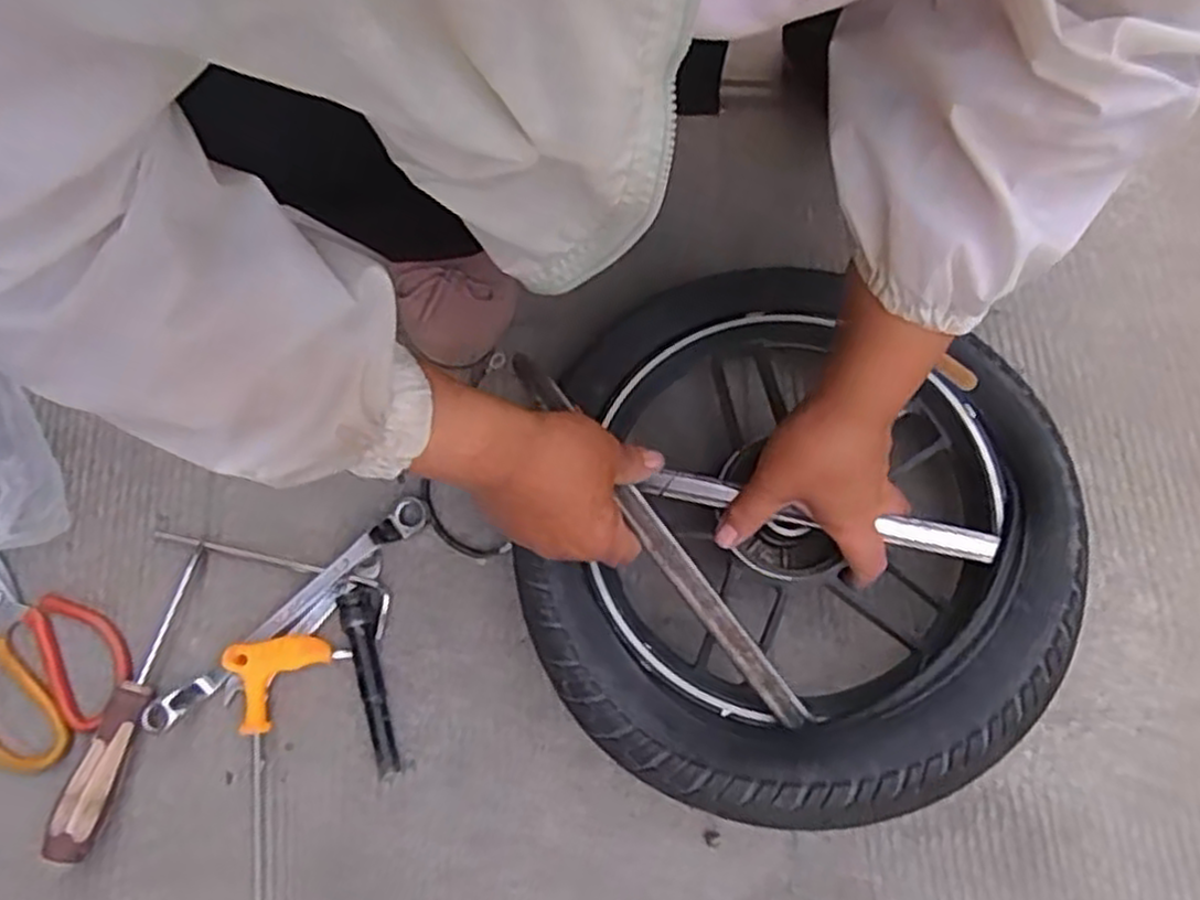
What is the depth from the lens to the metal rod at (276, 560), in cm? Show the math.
Edges: (154, 538), (373, 579)
Actual size parallel to the image plane ≈ 15.9 cm
Size in pixels = sqrt((373 - 154)^2 + (579 - 538)^2) = 223 px
Focal length ≈ 820 px
Depth = focal length * actual size / size in pixels = 820 * 15.9 / 223 = 58.5 cm
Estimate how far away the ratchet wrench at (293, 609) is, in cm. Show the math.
Edges: (151, 732), (428, 509)
Actual size parallel to the image plane ≈ 24.5 cm
Size in pixels = sqrt((428 - 151)^2 + (732 - 509)^2) = 356 px
Depth = focal length * actual size / size in pixels = 820 * 24.5 / 356 = 56.4 cm
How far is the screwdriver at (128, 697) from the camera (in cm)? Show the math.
Edges: (197, 546), (65, 863)
Actual size parallel to the image plane ≈ 22.9 cm
Size in pixels = sqrt((197 - 65)^2 + (863 - 546)^2) = 343 px
Depth = focal length * actual size / size in pixels = 820 * 22.9 / 343 = 54.7 cm
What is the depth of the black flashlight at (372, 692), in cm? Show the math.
Edges: (361, 582), (382, 779)
Actual size parallel to the image plane ≈ 13.4 cm
Size in pixels = sqrt((382 - 361)^2 + (779 - 582)^2) = 198 px
Depth = focal length * actual size / size in pixels = 820 * 13.4 / 198 = 55.5 cm
